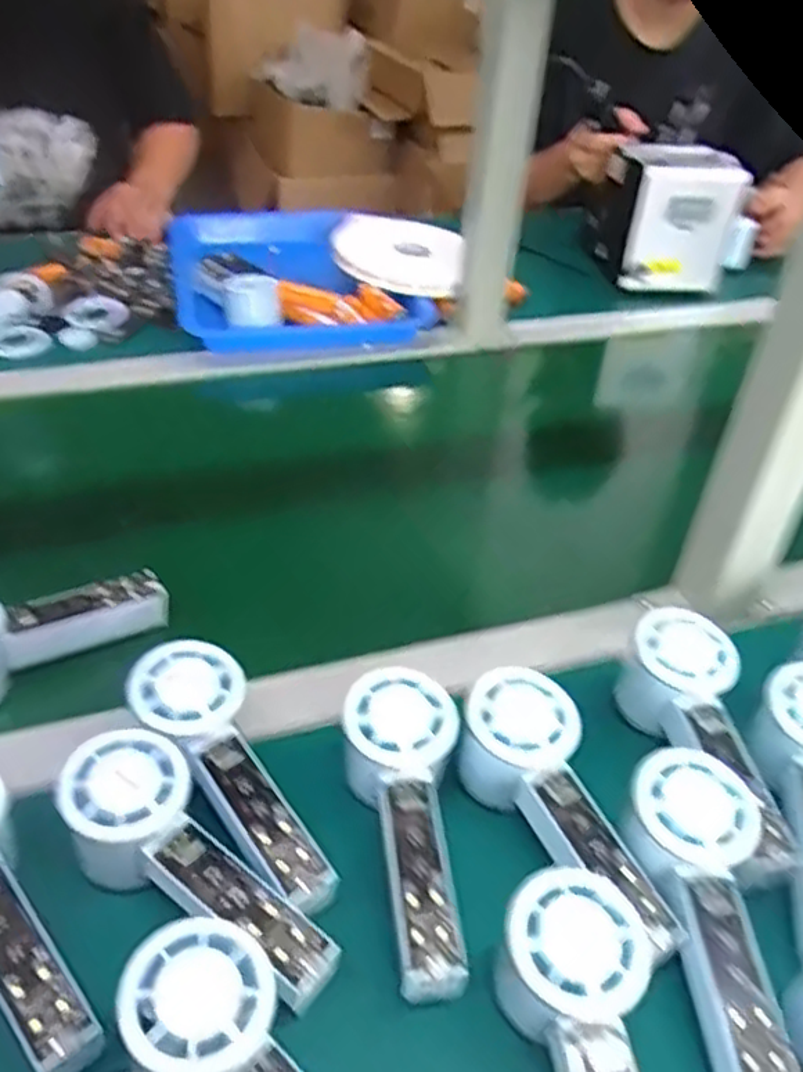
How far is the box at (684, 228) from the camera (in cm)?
105.0
